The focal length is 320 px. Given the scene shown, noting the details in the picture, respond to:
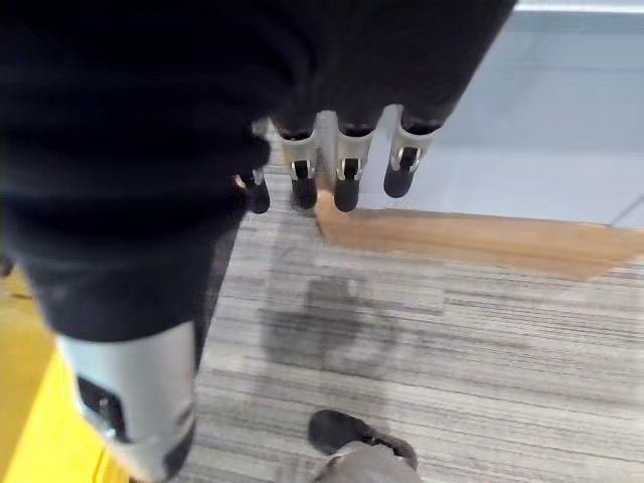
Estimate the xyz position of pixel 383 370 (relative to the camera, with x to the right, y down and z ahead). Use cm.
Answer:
(13.2, 19.2, 53.8)

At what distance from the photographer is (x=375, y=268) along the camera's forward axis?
0.593 metres

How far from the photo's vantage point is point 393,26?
2.67 inches

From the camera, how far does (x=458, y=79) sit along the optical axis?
0.085m

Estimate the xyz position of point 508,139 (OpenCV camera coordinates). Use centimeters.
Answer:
(19.3, -11.3, 30.2)

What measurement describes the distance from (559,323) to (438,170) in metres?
0.361

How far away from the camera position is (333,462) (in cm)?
33.7

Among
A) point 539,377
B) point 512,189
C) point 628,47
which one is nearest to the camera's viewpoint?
point 628,47

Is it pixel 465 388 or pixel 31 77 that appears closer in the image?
pixel 31 77

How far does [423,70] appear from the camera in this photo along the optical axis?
80 mm

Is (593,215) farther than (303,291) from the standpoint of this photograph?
No

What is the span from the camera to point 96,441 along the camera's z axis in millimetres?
369

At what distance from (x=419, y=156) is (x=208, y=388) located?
1.860 feet

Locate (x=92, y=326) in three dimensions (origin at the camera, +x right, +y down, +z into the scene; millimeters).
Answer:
(-42, 14, 63)

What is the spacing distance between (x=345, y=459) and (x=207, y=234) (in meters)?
0.320

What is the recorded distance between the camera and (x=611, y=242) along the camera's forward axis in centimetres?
42.5

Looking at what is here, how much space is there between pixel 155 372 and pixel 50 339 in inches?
18.42

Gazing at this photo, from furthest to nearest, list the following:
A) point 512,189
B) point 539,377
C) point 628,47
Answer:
point 539,377 → point 512,189 → point 628,47

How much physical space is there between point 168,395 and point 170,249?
0.134 ft

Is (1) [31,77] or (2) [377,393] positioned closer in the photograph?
(1) [31,77]

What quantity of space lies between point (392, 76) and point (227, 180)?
0.052 metres

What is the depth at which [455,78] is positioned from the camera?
8.4 centimetres

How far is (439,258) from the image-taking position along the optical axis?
578mm
